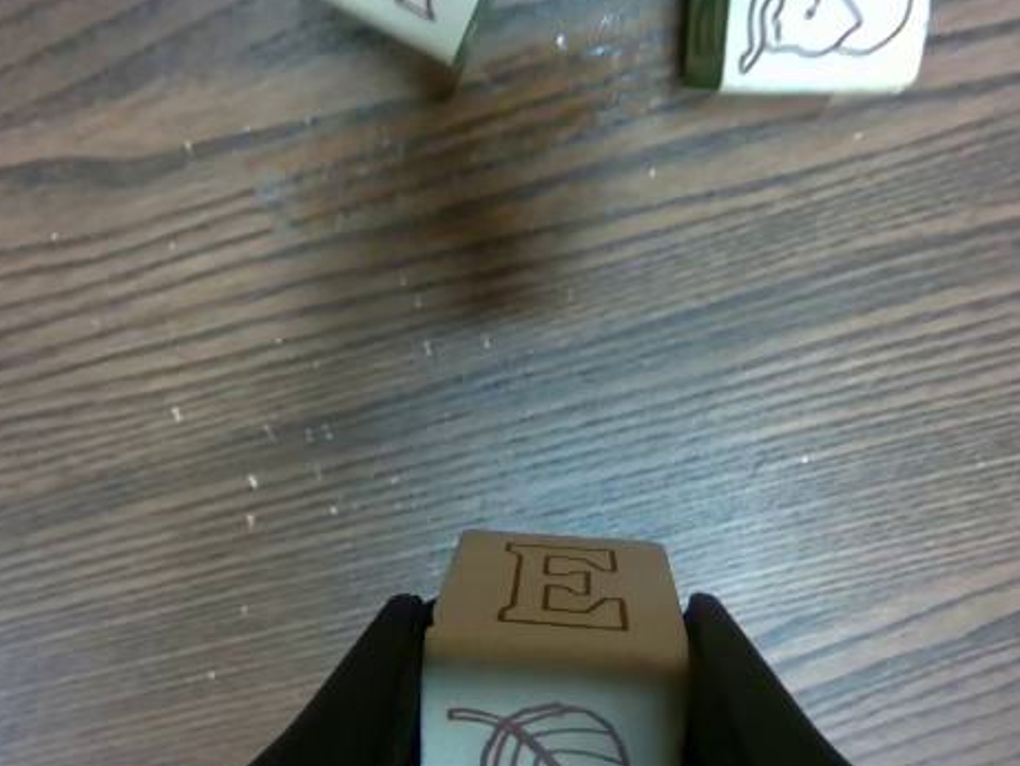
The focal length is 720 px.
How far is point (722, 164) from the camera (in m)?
0.14
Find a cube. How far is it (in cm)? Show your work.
Position in the image: (556, 671)
Opposite edges: (425, 656), (687, 656)
Span in pixels = 687 - 425 = 262 px
True span ≈ 2.9 cm
Depth = focal length · true span / span in pixels = 720 · 2.9 / 262 = 8.0 cm
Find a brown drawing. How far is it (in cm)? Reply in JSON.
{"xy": [556, 738], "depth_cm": 7.9}
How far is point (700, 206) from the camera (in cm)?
14.5
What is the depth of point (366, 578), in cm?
17.8
